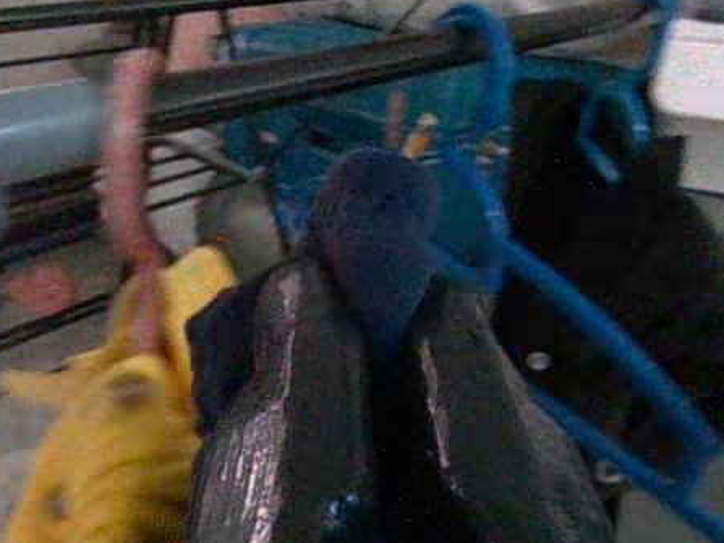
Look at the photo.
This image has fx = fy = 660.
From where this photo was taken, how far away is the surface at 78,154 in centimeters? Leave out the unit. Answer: 14.8
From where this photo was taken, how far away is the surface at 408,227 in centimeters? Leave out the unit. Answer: 7.9
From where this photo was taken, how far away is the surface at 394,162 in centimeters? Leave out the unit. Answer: 8.0
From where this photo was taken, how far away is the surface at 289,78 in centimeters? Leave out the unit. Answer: 19.1
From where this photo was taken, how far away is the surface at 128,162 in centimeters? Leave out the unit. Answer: 15.3
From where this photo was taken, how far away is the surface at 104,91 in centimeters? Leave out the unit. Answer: 15.0
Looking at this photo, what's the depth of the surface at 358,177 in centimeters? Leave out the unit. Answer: 8.0
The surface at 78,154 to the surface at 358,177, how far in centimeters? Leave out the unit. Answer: 9.5
